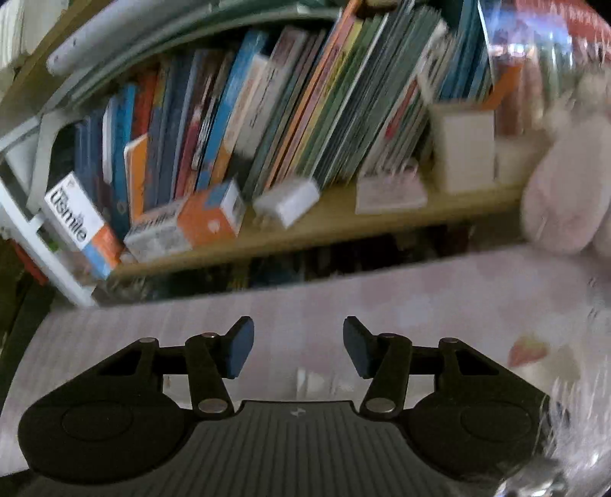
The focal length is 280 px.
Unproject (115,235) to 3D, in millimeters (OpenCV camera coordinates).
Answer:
(-256, -27, 346)

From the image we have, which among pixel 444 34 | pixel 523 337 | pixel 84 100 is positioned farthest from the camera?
pixel 84 100

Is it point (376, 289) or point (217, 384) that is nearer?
point (217, 384)

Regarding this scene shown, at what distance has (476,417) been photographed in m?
0.045

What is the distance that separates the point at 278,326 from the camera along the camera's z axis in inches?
9.26

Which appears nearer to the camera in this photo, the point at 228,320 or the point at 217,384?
the point at 217,384

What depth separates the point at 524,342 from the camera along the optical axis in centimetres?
14.6

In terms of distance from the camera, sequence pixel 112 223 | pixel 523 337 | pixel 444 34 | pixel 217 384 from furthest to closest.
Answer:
1. pixel 112 223
2. pixel 444 34
3. pixel 523 337
4. pixel 217 384

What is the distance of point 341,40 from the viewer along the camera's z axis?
194mm

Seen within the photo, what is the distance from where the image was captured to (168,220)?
0.282 m

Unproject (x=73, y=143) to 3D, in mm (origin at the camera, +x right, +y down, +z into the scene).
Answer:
(-304, -152, 279)

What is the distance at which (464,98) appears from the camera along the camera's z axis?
20.1 cm

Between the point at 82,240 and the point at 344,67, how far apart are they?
1.167 ft

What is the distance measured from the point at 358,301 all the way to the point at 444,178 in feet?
0.432

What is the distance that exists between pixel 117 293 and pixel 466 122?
1.623 feet

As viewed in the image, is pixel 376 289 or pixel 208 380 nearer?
pixel 208 380

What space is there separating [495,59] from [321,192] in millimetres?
225

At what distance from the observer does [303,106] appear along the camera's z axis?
0.788 ft

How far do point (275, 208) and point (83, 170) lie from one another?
286 mm

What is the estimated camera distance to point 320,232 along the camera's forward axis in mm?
254

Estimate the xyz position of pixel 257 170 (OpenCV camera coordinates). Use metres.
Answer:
(-0.040, -0.088, 0.290)

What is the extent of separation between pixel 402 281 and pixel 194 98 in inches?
9.95

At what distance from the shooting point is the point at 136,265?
1.039 feet
